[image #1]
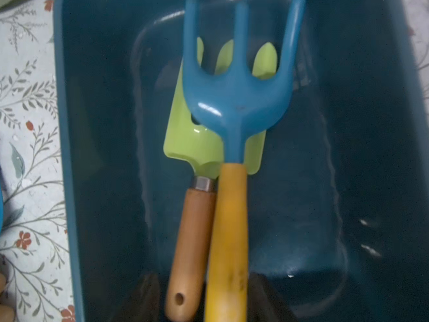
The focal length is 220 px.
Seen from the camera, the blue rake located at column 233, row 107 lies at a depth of thirteen centimetres.
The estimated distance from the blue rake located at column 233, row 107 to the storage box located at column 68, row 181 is ten centimetres.
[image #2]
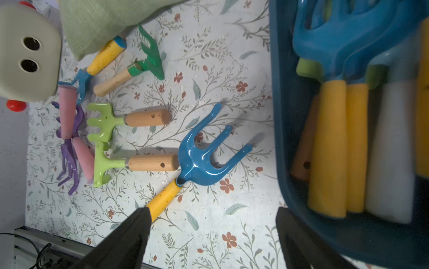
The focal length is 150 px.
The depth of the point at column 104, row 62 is thirty-one centimetres.
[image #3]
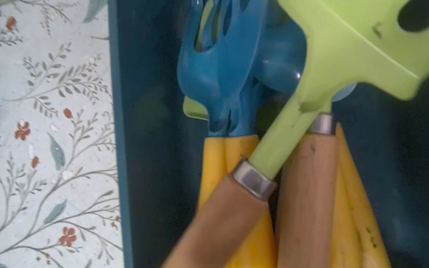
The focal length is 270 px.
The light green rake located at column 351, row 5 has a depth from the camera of ten centimetres.
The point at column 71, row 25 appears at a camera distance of twenty-five centimetres.
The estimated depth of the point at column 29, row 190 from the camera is twenty-four centimetres.
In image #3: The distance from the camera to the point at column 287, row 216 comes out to twelve centimetres.
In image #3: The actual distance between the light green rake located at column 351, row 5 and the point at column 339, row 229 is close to nine centimetres.
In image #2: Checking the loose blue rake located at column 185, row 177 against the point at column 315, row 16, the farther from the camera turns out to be the loose blue rake located at column 185, row 177.
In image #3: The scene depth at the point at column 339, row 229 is thirteen centimetres.
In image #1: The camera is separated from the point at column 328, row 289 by fifteen centimetres.
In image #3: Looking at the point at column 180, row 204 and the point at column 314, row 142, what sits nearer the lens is the point at column 314, row 142.
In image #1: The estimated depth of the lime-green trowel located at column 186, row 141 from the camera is sixteen centimetres.
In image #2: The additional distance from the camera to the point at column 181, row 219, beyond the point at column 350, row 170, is ten centimetres.
